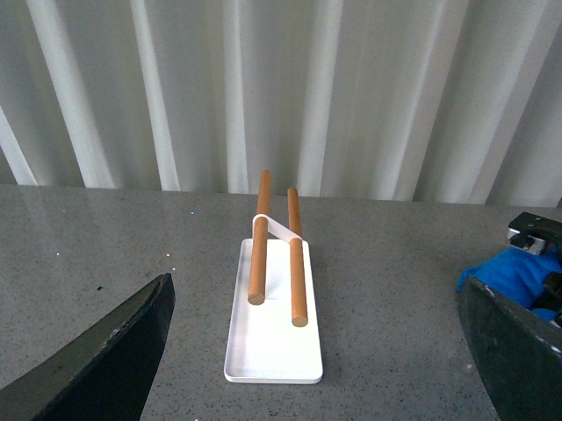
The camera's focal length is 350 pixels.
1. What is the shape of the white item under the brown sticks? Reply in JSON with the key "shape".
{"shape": "rectangle with rounded corners"}
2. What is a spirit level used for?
A spirit level is used to check whether a surface is perfectly horizontal or vertical.
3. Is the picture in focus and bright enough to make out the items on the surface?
Yes, the picture is fairly sharp and evenly lit, so the items are easy to make out.
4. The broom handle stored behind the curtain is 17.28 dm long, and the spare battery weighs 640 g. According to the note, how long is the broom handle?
17.28 dm
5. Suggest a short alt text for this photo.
Brown sticks and white tray on grey surface
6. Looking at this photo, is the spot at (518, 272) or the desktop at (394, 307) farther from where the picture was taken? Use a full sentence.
Between the spot at (518, 272) and the desktop at (394, 307), the object deeper in the scene is the desktop.
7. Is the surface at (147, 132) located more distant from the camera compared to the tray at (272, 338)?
yes
